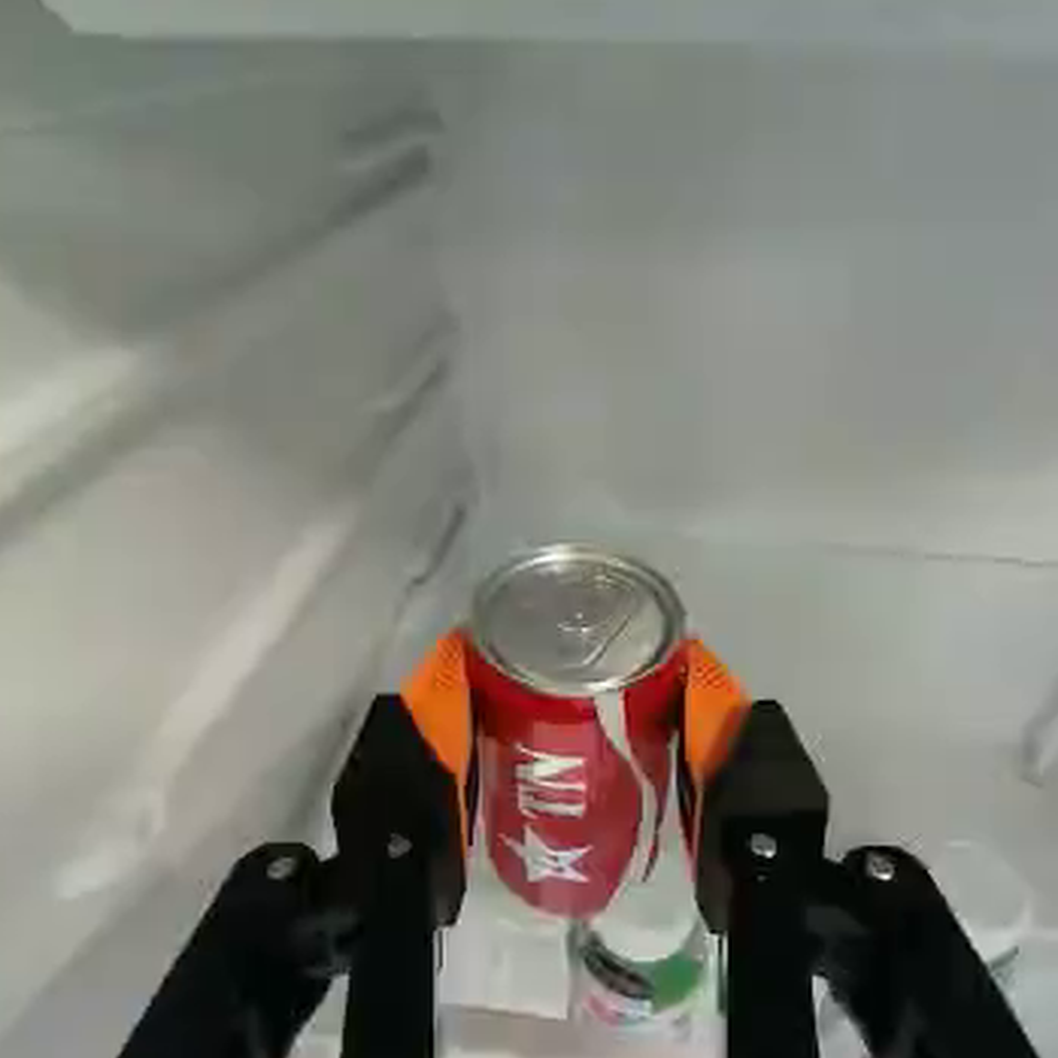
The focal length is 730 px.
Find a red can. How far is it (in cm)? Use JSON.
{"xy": [574, 626], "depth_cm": 19.5}
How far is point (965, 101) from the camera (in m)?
0.316
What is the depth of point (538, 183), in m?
0.373
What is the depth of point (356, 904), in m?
0.118
